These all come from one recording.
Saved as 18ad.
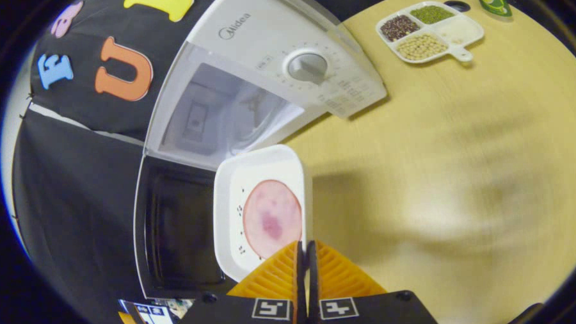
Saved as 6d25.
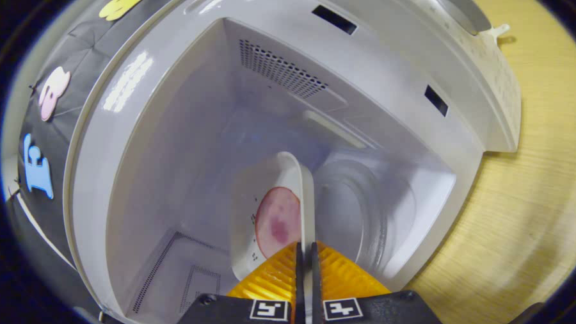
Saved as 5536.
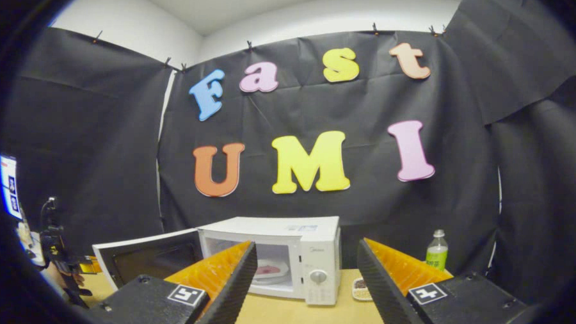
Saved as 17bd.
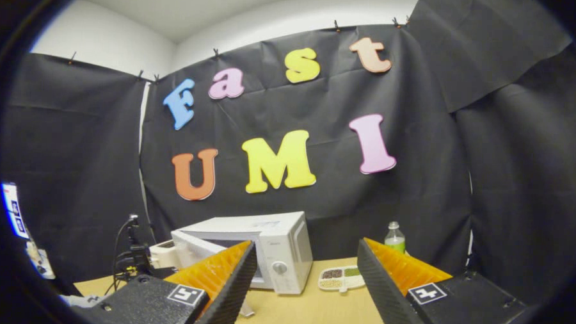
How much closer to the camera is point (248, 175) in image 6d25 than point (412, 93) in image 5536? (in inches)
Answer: 21.6 in
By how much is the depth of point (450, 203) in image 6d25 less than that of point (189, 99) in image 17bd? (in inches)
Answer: 38.9 in
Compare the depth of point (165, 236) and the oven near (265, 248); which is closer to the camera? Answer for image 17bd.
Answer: The oven near (265, 248)
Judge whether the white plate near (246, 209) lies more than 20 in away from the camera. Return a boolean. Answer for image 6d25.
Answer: False
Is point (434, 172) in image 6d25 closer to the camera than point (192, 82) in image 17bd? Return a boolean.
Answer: True
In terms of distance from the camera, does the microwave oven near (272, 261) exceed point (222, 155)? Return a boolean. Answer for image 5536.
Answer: False
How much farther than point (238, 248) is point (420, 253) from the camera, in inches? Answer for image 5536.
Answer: 20.1 in
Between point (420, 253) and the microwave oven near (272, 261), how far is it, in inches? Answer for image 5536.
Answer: 24.4 in
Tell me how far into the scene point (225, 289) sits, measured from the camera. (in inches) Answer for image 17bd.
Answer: 3.3 in
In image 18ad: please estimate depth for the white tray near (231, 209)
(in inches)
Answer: 9.7 in
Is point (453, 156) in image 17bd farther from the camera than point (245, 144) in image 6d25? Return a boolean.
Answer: True
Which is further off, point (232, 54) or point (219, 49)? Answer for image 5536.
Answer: Point (219, 49)
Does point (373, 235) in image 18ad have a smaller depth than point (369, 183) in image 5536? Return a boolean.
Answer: True
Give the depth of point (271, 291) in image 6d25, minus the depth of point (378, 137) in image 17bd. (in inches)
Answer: -29.2 in
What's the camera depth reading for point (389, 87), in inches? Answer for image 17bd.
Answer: 31.9 in
